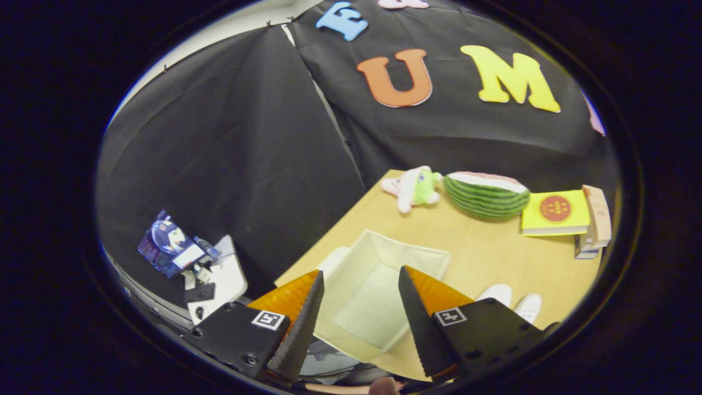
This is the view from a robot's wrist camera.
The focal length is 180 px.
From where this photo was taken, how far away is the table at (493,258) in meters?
0.344 metres

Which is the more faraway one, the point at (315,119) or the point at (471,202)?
the point at (315,119)

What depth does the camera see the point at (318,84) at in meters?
0.714 metres

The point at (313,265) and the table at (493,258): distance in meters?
0.570 metres

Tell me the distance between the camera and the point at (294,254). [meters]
1.076 metres

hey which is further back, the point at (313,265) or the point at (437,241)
the point at (313,265)

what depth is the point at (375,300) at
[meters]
0.376 metres

